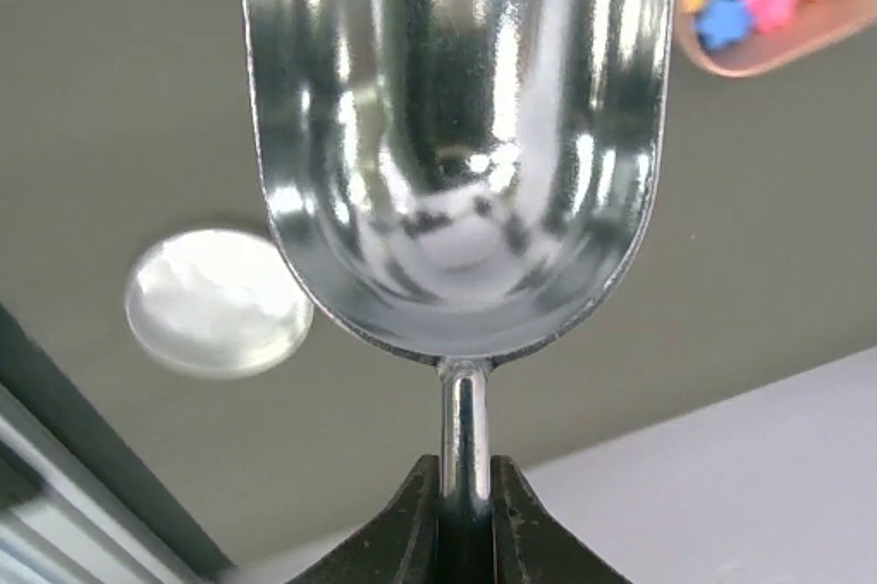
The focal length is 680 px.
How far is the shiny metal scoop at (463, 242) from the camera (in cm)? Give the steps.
Actual span ≈ 6.6 cm
Opposite edges: (279, 242), (638, 242)
Span in the image = 638 - 279 = 359 px
Depth = focal length · actual span / span in the image = 680 · 6.6 / 359 = 12.5 cm
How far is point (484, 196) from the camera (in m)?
0.121
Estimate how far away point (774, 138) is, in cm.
38.1
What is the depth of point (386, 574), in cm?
8.6
